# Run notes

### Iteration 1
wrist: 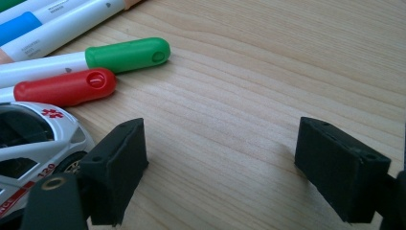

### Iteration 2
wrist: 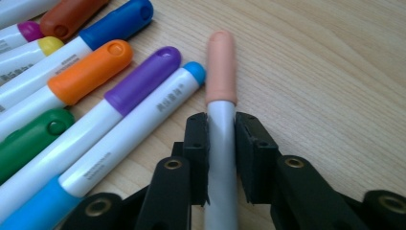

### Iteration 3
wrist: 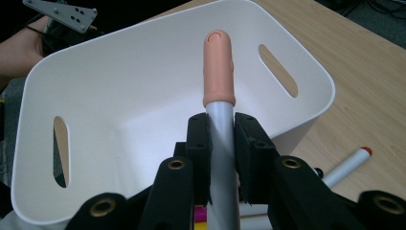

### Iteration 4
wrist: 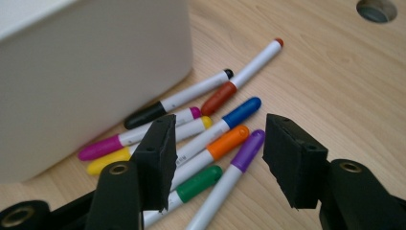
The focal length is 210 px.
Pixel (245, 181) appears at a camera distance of 0.207 m.
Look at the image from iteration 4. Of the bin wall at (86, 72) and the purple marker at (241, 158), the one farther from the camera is the purple marker.
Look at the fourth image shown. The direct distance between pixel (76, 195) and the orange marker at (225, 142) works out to 0.161 m.
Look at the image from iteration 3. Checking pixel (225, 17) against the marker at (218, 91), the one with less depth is the marker at (218, 91).
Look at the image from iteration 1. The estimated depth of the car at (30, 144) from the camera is 0.079 m.
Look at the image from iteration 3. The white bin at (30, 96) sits 0.207 m from the camera.
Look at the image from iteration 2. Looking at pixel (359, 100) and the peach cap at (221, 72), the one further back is pixel (359, 100).
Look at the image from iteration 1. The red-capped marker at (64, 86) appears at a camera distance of 0.108 m.
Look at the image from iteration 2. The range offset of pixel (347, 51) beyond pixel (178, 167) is 0.062 m.
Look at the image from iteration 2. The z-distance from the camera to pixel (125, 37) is 0.131 m.
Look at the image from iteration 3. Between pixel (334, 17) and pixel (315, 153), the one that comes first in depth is pixel (315, 153).
